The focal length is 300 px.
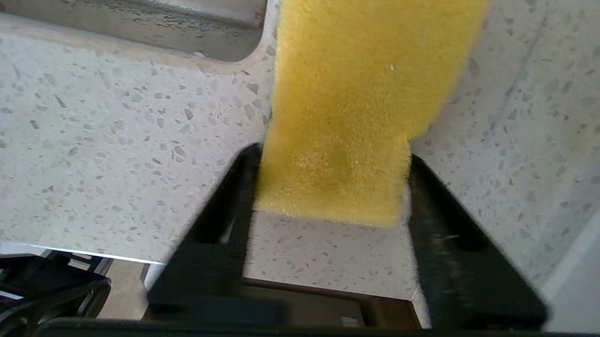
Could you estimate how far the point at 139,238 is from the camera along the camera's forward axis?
0.14m

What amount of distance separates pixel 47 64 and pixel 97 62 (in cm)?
1.8

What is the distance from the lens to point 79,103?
0.387 feet

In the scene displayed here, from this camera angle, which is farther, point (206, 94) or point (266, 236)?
point (266, 236)

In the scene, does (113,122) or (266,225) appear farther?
(266,225)

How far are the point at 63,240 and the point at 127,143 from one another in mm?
60

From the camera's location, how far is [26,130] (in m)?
0.12

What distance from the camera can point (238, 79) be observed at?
0.12m

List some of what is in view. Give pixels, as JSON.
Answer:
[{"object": "sponge", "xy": [366, 84]}]

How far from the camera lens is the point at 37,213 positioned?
0.13 m

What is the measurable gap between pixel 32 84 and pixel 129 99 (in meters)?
0.04

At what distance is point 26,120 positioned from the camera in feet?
0.39

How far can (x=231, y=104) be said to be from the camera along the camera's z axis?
121 millimetres

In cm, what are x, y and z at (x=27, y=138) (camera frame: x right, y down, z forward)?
(-11.1, -1.2, 12.1)

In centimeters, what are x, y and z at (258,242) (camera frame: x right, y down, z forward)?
(-2.1, 3.7, 15.2)

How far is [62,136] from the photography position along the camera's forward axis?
12.2 cm

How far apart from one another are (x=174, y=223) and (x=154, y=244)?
15mm
